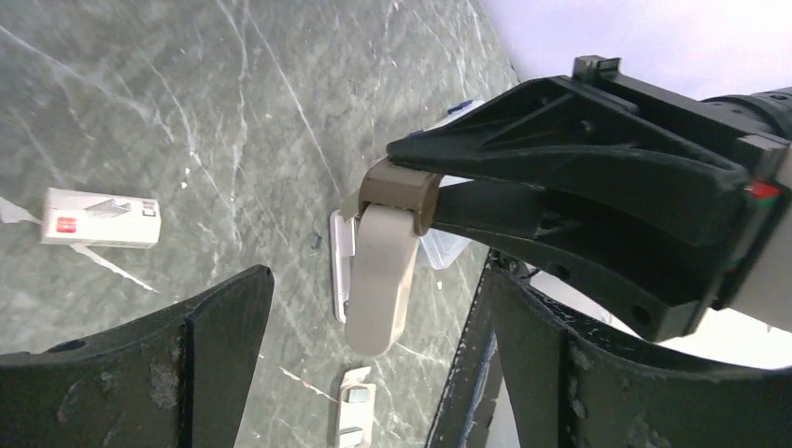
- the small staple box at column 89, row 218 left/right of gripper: Left
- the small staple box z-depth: 0.22 m
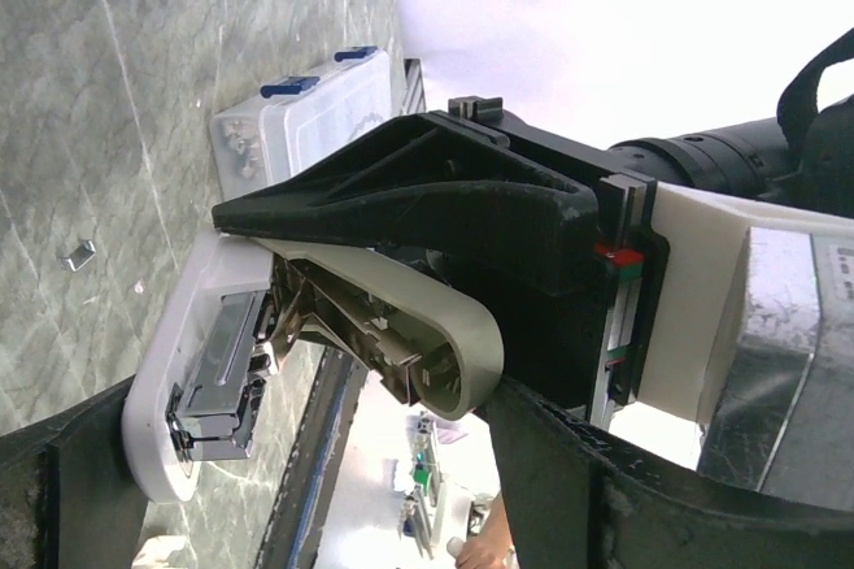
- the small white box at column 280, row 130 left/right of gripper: Left
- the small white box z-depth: 0.27 m
